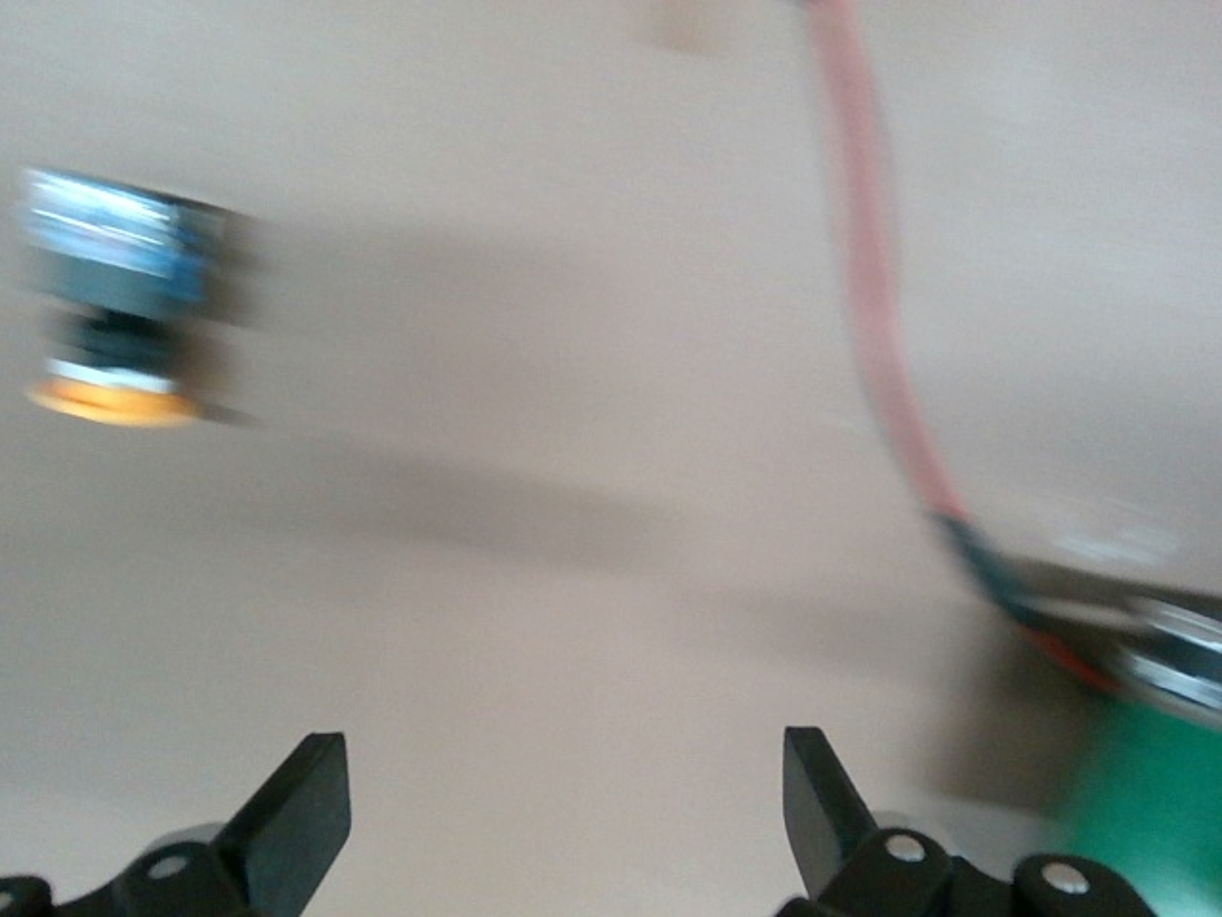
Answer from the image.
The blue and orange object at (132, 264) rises 28 mm from the table.
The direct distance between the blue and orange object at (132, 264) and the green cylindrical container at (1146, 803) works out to 373 mm.
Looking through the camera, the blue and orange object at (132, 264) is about 237 mm away.
